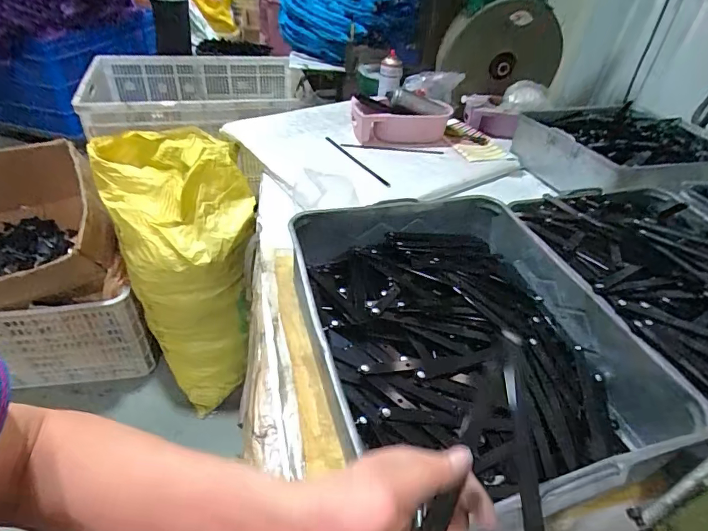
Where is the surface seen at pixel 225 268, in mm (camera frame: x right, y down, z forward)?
(-361, 9, 1236)

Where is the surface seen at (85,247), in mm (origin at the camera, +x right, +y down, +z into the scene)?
(-779, -52, 1281)

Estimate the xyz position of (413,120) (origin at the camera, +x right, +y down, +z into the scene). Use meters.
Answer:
(0.170, -0.415, 1.247)

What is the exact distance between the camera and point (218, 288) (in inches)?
49.99

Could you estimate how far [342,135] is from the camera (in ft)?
4.385

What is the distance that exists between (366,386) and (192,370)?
103.2 centimetres

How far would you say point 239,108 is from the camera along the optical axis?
191.4 centimetres

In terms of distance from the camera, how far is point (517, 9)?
4.121 ft

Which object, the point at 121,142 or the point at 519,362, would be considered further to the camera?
the point at 121,142

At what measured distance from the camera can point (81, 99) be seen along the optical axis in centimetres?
185.7

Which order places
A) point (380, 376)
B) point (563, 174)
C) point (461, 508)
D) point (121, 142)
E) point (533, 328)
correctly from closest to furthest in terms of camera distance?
point (461, 508) < point (380, 376) < point (533, 328) < point (563, 174) < point (121, 142)

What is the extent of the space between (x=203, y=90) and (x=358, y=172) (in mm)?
1625

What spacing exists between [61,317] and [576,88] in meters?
2.482

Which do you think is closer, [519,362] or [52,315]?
[519,362]

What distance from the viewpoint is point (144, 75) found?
2.349 m

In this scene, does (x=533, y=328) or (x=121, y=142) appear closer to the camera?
(x=533, y=328)

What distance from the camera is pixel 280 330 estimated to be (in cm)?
70.5

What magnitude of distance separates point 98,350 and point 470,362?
1.276 metres

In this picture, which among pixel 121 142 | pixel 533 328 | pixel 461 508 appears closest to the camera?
pixel 461 508

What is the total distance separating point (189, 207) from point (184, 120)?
899 mm

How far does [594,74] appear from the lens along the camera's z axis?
7.019ft

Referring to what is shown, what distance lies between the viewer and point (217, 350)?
140.8cm

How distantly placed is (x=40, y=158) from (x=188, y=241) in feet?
2.105
